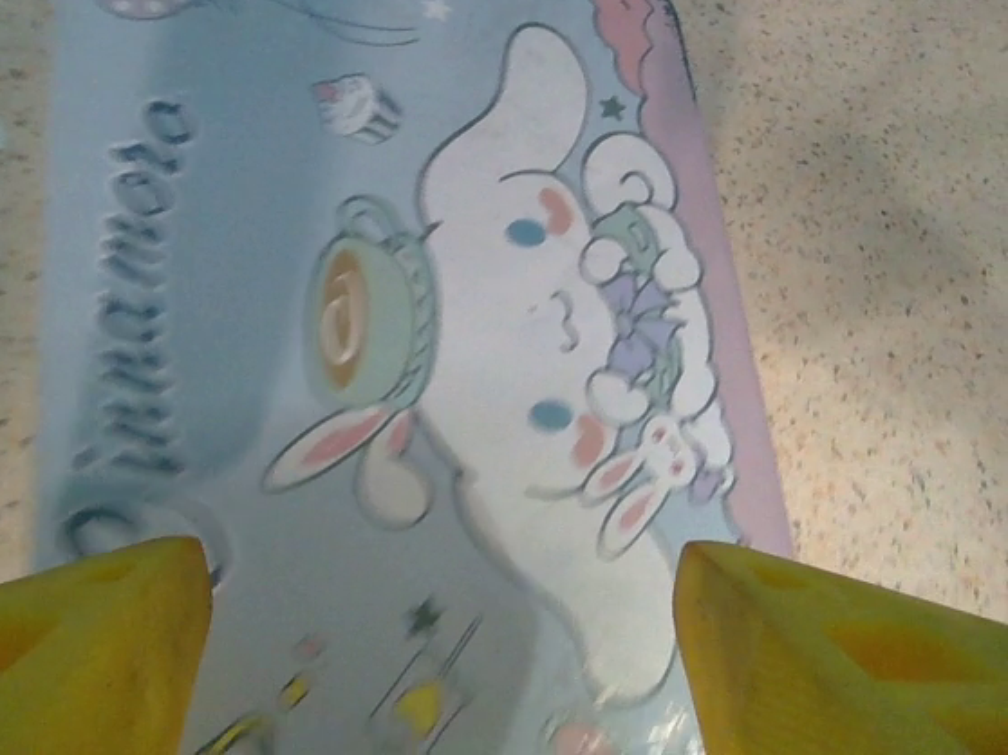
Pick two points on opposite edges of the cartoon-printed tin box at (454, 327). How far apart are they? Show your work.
Actual size ≈ 12.7 cm
Opposite edges: (44, 327), (745, 327)
Size in pixels = 745 - 44 = 701 px
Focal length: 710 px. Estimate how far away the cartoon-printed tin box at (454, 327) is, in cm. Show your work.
Distance from the camera = focal length * actual size / size in pixels = 710 * 12.7 / 701 = 12.9 cm
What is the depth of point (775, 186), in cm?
25.2
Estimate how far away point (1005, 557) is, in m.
0.235
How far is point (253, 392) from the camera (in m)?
0.112
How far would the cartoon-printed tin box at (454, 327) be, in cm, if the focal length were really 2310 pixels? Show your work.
Distance from the camera = focal length * actual size / size in pixels = 2310 * 12.7 / 701 = 41.9 cm
